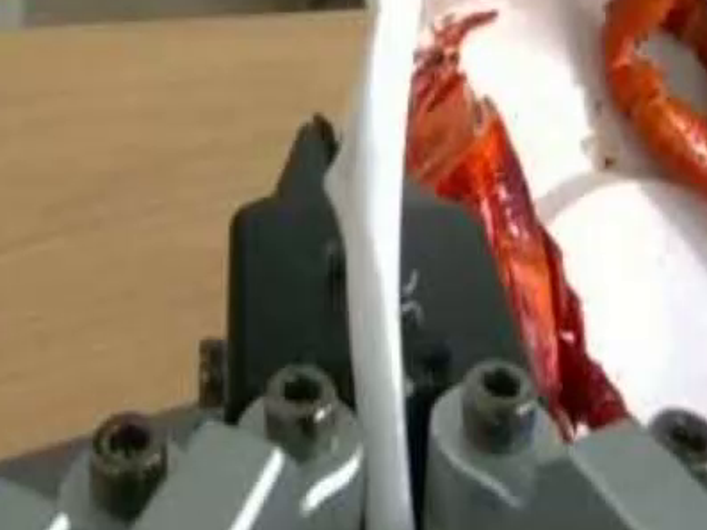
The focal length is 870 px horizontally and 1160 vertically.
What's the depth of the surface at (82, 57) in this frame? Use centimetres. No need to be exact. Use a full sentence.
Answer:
The camera is separated from the surface at (82, 57) by 64 cm.
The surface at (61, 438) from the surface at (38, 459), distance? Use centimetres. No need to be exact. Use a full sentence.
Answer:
The real-world distance between the surface at (61, 438) and the surface at (38, 459) is approximately 2 cm.
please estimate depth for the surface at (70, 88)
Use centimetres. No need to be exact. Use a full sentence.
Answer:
The distance from the camera to the surface at (70, 88) is 62 cm.
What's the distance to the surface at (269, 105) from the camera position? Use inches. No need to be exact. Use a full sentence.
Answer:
The surface at (269, 105) lies at roughly 27 in from the camera.
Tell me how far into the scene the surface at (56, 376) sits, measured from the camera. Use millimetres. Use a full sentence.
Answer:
Along the camera's viewing axis, the surface at (56, 376) is 500 mm out.
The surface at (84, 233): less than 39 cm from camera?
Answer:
no
